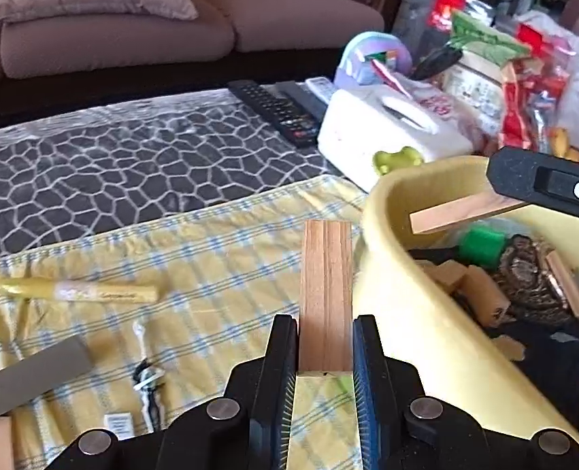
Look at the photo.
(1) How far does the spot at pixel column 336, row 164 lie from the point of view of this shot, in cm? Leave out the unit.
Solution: 53.9
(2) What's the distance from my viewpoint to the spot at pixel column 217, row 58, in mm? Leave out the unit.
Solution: 1061
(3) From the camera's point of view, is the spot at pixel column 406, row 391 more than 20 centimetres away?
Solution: nope
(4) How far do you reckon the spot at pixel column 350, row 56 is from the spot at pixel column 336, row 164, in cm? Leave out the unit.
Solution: 24.6
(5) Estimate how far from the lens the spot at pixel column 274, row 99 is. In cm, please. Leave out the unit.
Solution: 61.6
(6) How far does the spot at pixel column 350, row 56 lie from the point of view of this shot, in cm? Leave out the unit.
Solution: 66.0
